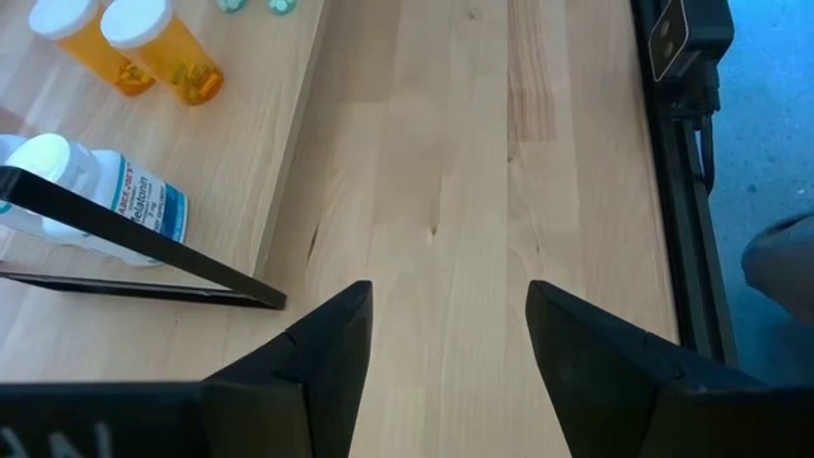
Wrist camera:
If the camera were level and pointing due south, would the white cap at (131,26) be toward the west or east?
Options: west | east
east
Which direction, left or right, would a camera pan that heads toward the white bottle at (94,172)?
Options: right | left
left
